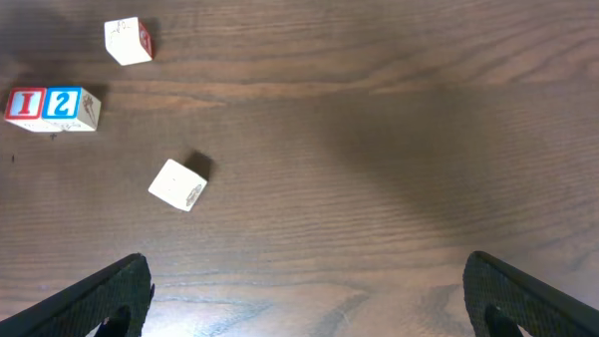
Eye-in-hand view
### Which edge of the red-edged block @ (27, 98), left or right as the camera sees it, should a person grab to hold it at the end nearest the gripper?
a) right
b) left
a

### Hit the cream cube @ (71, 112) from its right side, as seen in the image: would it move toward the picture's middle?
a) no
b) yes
a

